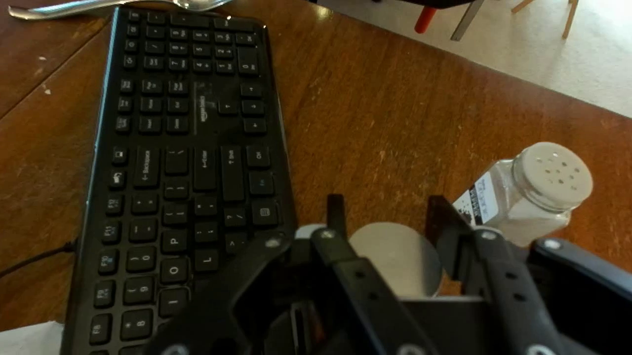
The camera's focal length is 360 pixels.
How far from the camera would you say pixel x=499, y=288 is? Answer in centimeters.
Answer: 9.1 centimeters
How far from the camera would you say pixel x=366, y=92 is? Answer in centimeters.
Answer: 35.3 centimeters
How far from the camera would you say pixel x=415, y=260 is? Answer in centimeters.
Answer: 15.5 centimeters
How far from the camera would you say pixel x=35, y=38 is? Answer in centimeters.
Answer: 31.8 centimeters
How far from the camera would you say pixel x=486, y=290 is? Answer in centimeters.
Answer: 9.3 centimeters
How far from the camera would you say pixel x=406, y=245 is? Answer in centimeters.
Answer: 15.9 centimeters
